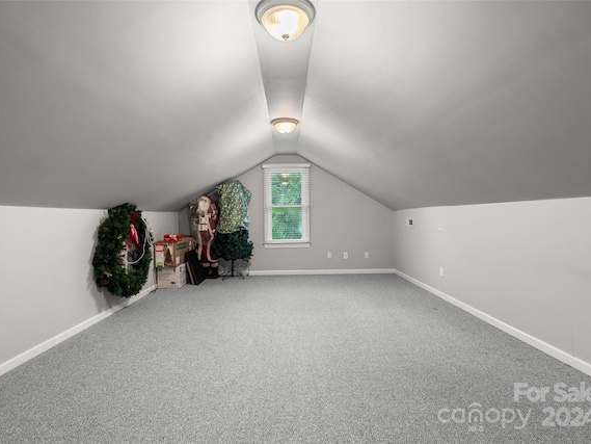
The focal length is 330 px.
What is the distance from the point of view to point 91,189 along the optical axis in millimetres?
2975

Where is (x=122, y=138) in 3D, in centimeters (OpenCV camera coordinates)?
(-134, -64, 249)

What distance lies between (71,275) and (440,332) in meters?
3.52

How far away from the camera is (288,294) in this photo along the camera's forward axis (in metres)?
4.64

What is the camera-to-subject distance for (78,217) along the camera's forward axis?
3.18 m

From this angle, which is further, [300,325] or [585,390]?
[300,325]

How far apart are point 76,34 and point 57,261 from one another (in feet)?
7.27

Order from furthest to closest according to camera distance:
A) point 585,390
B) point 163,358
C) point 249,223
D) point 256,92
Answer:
1. point 249,223
2. point 256,92
3. point 163,358
4. point 585,390

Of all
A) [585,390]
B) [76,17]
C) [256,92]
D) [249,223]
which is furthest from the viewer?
[249,223]

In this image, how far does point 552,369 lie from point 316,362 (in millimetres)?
1629

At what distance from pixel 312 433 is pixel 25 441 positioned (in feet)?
4.59

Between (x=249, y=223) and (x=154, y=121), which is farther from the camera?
(x=249, y=223)

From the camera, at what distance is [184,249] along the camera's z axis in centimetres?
532

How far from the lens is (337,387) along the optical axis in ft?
6.81

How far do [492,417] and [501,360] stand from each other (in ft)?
2.75

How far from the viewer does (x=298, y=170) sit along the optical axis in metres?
6.30

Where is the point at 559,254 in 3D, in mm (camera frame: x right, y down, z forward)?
(1986, 243, 2505)

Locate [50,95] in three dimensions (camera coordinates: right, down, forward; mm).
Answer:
(-1251, -646, 1637)

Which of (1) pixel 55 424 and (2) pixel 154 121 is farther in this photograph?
(2) pixel 154 121

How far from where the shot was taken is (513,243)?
9.77ft

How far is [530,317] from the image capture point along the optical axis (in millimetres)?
2776

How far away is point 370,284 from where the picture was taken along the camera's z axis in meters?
5.29

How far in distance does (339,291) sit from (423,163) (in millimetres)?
2307
